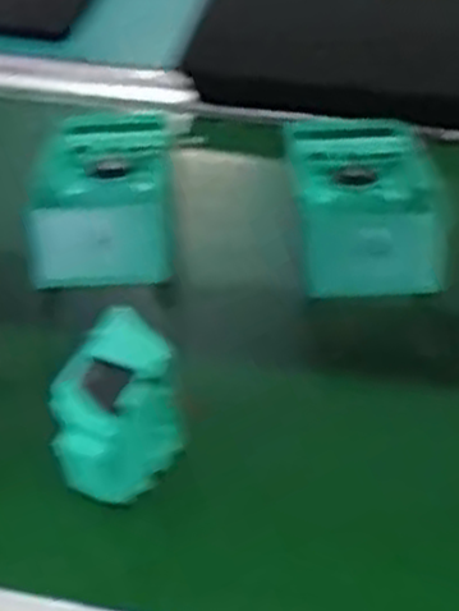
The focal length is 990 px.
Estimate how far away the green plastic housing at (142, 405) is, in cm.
49.6
